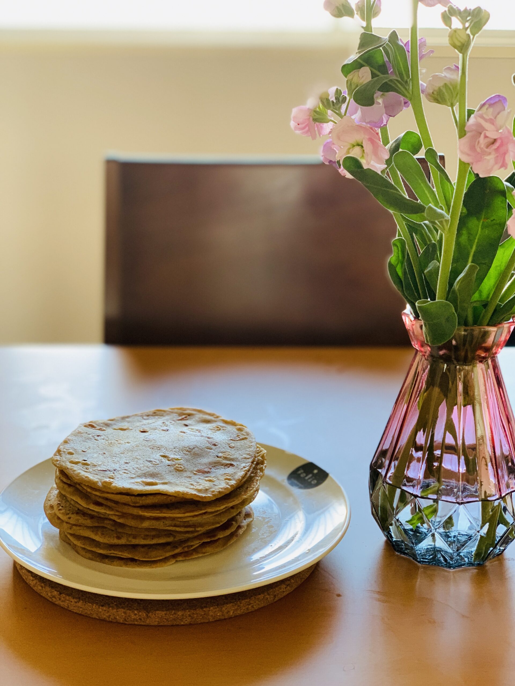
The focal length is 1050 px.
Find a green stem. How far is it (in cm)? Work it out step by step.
Position in the image: (456, 193)
Edge pixels: (444, 298), (467, 51)
Apparent size = sqrt((467 - 444)^2 + (298 - 51)^2) = 248 px
Physical size: about 15.9 cm
Depth = focal length * physical size / apparent size = 1050 * 15.9 / 248 = 67.3 cm
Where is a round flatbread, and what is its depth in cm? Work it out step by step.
Position in the image: (175, 507)
Edge pixels: (58, 485), (257, 487)
Apparent size = sqrt((257 - 58)^2 + (487 - 485)^2) = 199 px
Physical size: about 13.4 cm
Depth = focal length * physical size / apparent size = 1050 * 13.4 / 199 = 70.7 cm
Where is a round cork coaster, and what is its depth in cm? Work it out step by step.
Position in the image: (161, 607)
Edge pixels: (25, 580), (297, 586)
Apparent size = sqrt((297 - 25)^2 + (586 - 580)^2) = 272 px
Physical size: about 17.7 cm
Depth = focal length * physical size / apparent size = 1050 * 17.7 / 272 = 68.3 cm
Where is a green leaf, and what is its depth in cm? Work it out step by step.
Position in the image: (479, 227)
Edge pixels: (474, 291), (493, 176)
Apparent size = sqrt((493 - 474)^2 + (291 - 176)^2) = 117 px
Physical size: about 7.8 cm
Depth = focal length * physical size / apparent size = 1050 * 7.8 / 117 = 70.0 cm
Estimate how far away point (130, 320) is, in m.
1.460
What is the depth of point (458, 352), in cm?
71.9
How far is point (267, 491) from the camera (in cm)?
83.1
